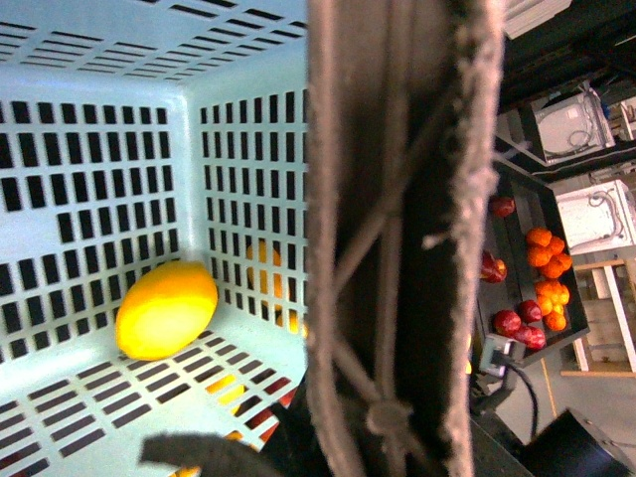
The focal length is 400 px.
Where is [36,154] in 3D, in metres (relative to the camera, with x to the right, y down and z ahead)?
(-0.181, -0.057, 0.252)

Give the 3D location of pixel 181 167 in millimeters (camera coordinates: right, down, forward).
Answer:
(-113, -63, 328)

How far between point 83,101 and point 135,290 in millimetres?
135

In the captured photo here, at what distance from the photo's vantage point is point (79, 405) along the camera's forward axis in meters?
0.261

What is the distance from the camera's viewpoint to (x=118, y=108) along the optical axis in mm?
284

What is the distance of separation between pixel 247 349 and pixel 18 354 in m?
0.157

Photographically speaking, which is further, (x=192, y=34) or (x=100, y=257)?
(x=100, y=257)

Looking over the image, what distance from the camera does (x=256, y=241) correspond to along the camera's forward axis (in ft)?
1.009

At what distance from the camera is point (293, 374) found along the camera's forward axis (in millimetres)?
292

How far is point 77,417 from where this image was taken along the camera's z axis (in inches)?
9.93

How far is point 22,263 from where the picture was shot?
0.857ft

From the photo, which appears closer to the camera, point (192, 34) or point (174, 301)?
point (192, 34)

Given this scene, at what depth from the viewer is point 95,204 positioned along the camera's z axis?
0.285 meters

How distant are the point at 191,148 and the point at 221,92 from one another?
5.8 centimetres

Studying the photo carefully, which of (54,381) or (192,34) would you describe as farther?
(54,381)

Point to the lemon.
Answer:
(165, 309)

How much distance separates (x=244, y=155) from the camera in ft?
1.062

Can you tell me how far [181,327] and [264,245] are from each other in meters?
0.088

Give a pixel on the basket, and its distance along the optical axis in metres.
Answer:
(88, 397), 0.268 metres
